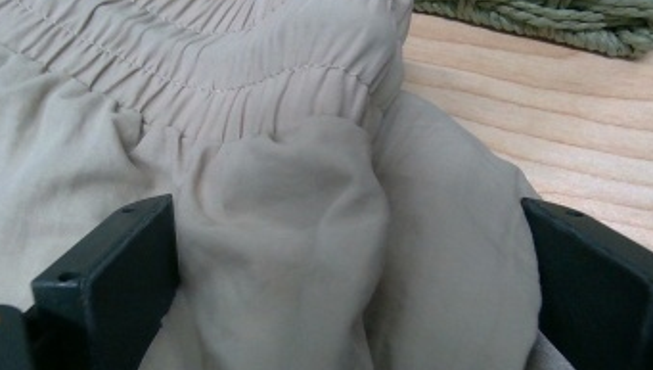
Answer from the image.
Say which is nearer to the lens: pixel (67, 359) or pixel (441, 192).
1: pixel (67, 359) 2: pixel (441, 192)
Answer: 1: pixel (67, 359)
Estimate how far from the lens pixel (477, 305) is.
1: 78 millimeters 2: 37 millimeters 3: 165 millimeters 4: 17 millimeters
Answer: 1: 78 millimeters
Which is farther away in this picture, pixel (542, 344) or pixel (2, 140)?
1: pixel (2, 140) 2: pixel (542, 344)
Answer: 1: pixel (2, 140)
